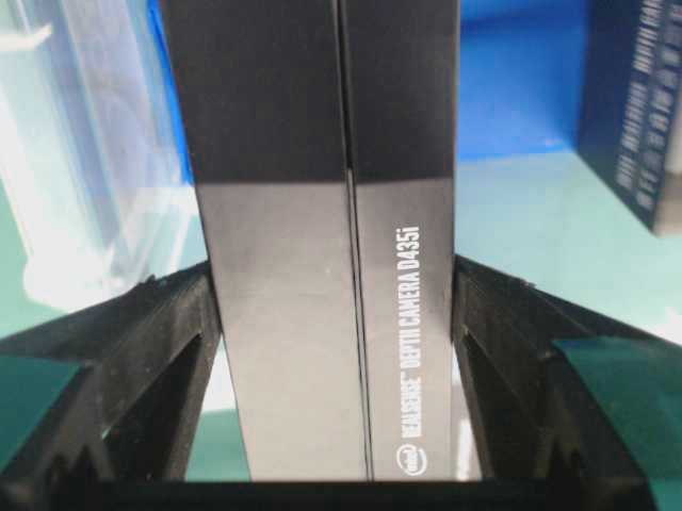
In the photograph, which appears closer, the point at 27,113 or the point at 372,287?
the point at 372,287

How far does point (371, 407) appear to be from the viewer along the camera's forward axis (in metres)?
0.17

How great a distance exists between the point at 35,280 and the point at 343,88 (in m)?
0.12

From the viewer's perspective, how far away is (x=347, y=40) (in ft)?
0.42

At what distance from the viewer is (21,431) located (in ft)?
0.29

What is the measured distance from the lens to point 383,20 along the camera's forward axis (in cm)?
12.6

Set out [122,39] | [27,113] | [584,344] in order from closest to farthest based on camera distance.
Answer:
1. [584,344]
2. [27,113]
3. [122,39]

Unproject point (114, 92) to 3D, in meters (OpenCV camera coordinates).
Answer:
(-0.072, -0.053, 0.225)

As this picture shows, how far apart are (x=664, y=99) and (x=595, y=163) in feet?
0.23

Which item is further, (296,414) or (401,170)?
(296,414)

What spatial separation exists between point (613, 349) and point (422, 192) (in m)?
0.05

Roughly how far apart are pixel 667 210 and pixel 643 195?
1.3 cm

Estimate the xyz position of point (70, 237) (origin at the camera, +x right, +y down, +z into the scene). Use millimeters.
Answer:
(-76, -4, 198)

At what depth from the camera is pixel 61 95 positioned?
0.18 meters

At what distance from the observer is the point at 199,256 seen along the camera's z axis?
1.019 ft

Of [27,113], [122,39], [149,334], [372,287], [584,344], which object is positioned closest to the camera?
[584,344]

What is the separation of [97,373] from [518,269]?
1.077 ft

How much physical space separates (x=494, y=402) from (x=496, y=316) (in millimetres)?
19

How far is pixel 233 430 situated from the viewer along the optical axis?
468 millimetres

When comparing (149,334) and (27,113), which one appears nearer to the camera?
(149,334)

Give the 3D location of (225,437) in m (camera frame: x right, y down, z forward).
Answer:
(-0.073, 0.129, 0.468)

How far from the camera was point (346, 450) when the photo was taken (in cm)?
17.0

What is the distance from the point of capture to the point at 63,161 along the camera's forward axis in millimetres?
186
